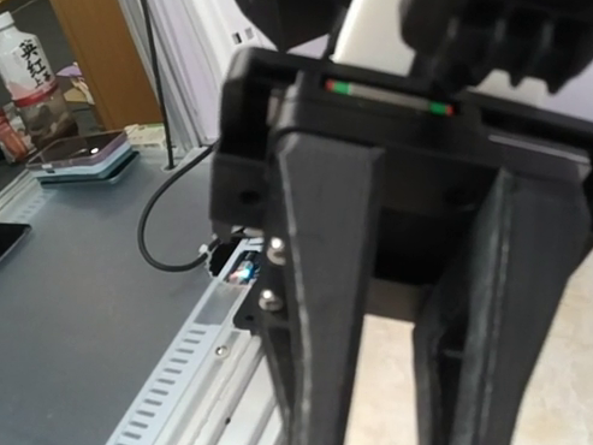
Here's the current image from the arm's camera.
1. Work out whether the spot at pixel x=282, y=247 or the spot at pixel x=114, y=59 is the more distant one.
the spot at pixel x=114, y=59
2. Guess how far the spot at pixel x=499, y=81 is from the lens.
around 148 millimeters
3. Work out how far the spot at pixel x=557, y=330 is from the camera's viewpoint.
around 421 millimeters
